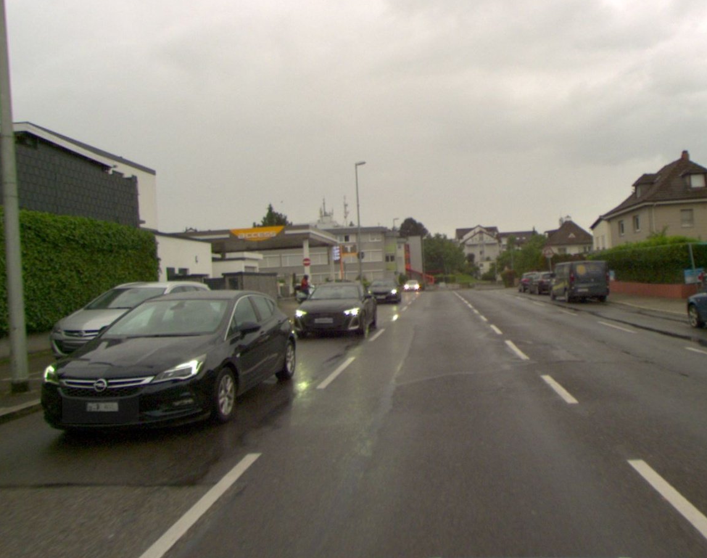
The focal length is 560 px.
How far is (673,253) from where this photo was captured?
21.8 meters

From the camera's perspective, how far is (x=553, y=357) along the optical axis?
10488 mm

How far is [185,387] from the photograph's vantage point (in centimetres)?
604

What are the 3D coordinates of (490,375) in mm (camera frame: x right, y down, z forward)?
(2331, 1586, 8990)

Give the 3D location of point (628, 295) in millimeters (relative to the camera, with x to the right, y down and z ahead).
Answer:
(14147, 855, 26700)

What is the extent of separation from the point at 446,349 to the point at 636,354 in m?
3.93

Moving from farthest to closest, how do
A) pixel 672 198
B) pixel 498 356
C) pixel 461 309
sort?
pixel 672 198 > pixel 461 309 > pixel 498 356

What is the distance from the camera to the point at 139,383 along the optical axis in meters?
5.90

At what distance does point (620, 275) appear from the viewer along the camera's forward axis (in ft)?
97.4

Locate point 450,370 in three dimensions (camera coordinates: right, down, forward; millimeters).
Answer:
(1797, 1616, 9745)

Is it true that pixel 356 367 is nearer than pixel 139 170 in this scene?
Yes

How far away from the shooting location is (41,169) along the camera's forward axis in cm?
1460

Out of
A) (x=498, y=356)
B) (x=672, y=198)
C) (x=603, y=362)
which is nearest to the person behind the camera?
(x=603, y=362)

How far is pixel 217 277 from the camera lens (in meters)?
32.2

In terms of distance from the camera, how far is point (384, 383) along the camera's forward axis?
8956mm

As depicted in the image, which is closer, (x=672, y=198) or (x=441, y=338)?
(x=441, y=338)

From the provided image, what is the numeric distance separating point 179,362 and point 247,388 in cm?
110

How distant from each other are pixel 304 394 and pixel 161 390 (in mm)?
2850

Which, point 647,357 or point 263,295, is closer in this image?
point 647,357

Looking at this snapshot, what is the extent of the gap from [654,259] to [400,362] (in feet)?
60.2

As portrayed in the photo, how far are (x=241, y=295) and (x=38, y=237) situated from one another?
13650 millimetres

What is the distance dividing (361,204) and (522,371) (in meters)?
35.3

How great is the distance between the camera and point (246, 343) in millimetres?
7071
